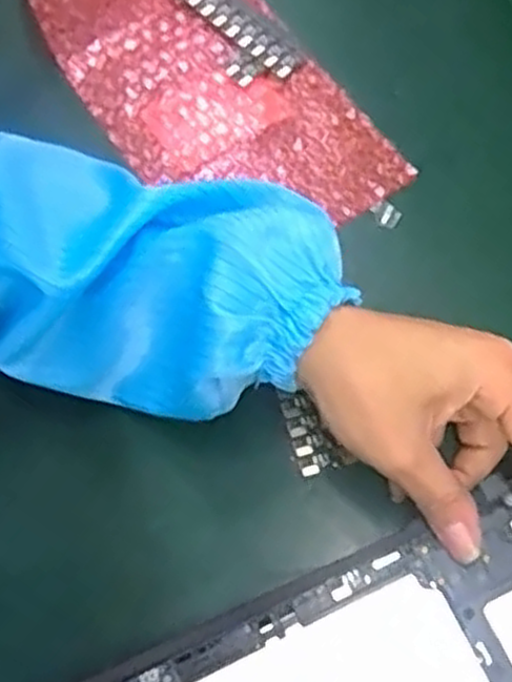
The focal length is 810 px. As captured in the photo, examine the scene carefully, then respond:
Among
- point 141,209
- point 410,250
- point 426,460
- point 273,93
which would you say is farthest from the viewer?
point 410,250

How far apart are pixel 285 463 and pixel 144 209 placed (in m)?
0.126

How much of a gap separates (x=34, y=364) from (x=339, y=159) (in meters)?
0.188

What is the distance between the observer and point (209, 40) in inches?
18.85

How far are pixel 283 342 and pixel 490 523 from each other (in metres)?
0.114

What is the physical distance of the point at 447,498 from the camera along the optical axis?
30.9 cm

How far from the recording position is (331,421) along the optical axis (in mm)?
315

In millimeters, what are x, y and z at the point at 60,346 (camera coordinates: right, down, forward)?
(-81, 4, 359)

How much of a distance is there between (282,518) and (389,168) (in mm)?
189

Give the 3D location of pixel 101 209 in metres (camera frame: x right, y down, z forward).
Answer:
(-0.062, -0.053, 0.357)

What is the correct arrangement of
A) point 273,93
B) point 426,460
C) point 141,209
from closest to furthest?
point 426,460
point 141,209
point 273,93

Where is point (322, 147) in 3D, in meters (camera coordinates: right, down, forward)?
(0.036, -0.099, 0.440)

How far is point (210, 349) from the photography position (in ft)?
1.027

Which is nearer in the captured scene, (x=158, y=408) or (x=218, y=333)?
(x=218, y=333)

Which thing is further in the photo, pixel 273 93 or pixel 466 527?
pixel 273 93

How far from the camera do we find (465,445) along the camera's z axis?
0.348m

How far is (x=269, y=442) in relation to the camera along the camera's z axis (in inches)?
14.81

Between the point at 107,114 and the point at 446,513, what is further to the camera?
the point at 107,114

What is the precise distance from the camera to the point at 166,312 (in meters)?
0.344

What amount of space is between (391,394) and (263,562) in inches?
4.17

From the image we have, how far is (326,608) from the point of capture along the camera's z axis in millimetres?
316

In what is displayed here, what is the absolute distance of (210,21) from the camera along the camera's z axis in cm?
48.4

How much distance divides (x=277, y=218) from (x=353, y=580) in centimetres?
15.1
